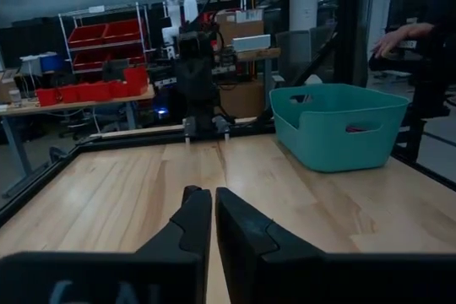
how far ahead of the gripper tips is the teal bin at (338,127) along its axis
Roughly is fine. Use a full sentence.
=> The approach-axis offset between the TCP and the teal bin at (338,127) is 14 inches.
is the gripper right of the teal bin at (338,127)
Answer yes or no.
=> No.
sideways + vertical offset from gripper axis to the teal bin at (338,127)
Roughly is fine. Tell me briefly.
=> Move 9 inches right and 2 inches down.
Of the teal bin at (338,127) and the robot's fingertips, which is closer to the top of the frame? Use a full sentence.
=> The teal bin at (338,127) is nearer the top of the frame than the robot's fingertips.
